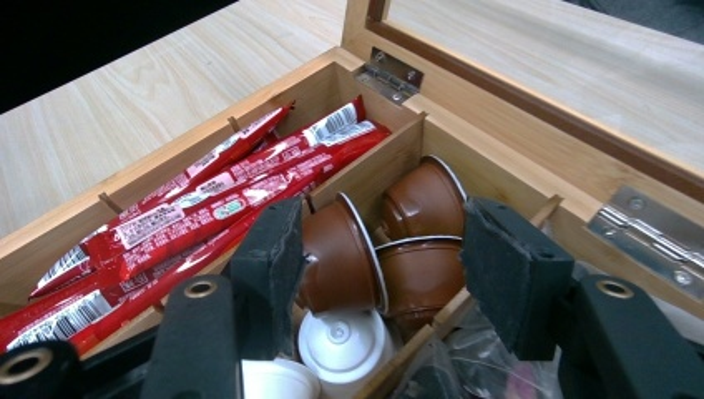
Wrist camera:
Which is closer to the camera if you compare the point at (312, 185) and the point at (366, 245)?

the point at (366, 245)

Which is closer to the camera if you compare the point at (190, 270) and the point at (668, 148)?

the point at (190, 270)

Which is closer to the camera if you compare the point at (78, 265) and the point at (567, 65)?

the point at (78, 265)

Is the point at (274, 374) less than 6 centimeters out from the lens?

No

